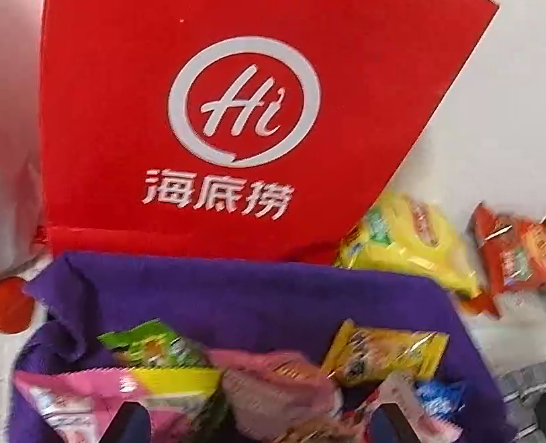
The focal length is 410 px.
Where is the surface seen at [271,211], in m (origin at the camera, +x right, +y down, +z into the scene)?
(-0.001, -0.007, 0.280)

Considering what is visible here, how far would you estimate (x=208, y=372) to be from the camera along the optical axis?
0.196 metres

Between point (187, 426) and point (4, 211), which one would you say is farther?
point (4, 211)

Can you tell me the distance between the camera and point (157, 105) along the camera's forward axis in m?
0.210

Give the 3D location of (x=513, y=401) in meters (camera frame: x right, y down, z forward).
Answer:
(0.237, 0.162, 0.322)

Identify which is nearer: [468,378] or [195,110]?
[195,110]

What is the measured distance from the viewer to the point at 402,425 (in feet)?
0.303

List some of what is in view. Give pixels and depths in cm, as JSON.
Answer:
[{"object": "purple cloth", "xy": [254, 300], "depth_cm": 30.6}, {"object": "dusty pink packet", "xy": [278, 390], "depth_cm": 19.9}, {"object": "red paper bag", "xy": [240, 92], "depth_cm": 21.6}]

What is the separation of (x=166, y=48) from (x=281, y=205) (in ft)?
0.429

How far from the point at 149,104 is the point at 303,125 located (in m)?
0.088

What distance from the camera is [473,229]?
53.8cm

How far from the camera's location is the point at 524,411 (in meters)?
0.318

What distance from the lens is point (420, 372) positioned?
0.258m

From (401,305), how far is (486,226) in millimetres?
232

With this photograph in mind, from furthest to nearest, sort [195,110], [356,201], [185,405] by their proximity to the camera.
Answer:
[356,201] > [195,110] > [185,405]

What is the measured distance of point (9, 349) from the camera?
22.1cm

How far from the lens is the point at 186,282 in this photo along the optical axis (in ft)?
0.935

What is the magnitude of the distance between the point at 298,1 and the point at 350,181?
0.128 m
